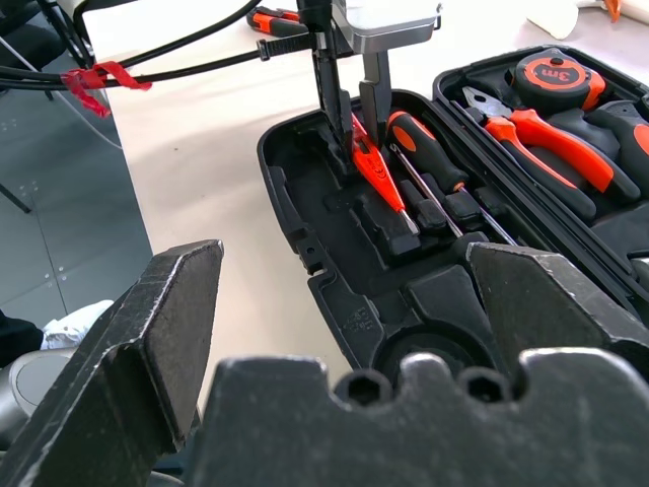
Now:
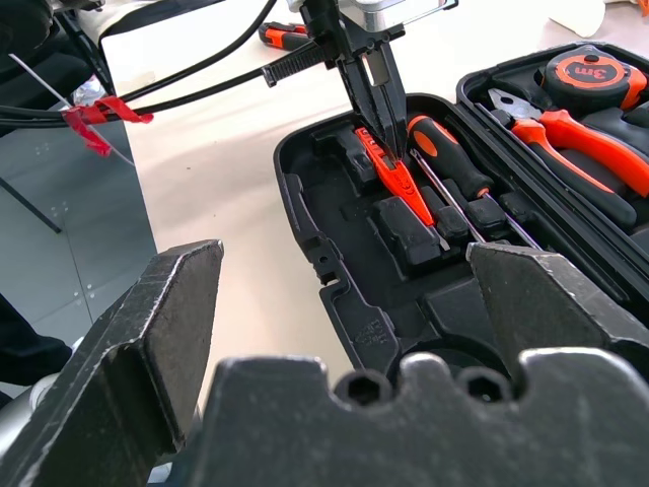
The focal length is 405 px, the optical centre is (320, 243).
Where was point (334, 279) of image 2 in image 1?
[320, 269]
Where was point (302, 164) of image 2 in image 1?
[285, 157]
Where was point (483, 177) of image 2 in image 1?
[459, 171]
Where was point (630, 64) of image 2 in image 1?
[591, 68]
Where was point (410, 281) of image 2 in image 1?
[391, 270]
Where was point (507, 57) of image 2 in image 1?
[481, 57]
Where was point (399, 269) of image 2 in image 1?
[381, 259]
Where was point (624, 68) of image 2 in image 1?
[585, 72]
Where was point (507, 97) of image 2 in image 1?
[480, 96]
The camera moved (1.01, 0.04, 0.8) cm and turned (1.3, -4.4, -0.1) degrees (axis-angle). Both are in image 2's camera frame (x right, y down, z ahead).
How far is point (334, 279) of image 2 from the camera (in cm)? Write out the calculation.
In image 1: (320, 269)
Lens distortion: small
With the camera's turn undone = (320, 269) rotated by (-1.3, 4.4, 0.1) degrees = (351, 278)
Shift in x = 351 - 334 = 17 px
Pixels from centre = 351 - 320 = 31 px
Depth = (focal length * move right - pixels from centre * move ahead) / shift = (405 * 1.01 - 31 * 0.8) / 17 = (409.05 - 24.8) / 17 = 384.25 / 17 = 22.6 cm
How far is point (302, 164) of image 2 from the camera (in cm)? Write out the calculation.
In image 1: (285, 157)
Lens distortion: small
With the camera's turn undone = (285, 157) rotated by (-1.3, 4.4, 0.1) degrees = (316, 167)
Shift in x = 316 - 302 = 14 px
Pixels from centre = 316 - 320 = -4 px
Depth = (focal length * move right - pixels from centre * move ahead) / shift = (405 * 1.01 - (-4) * 0.8) / 14 = (409.05 - (-3.2)) / 14 = 412.25 / 14 = 29.4 cm
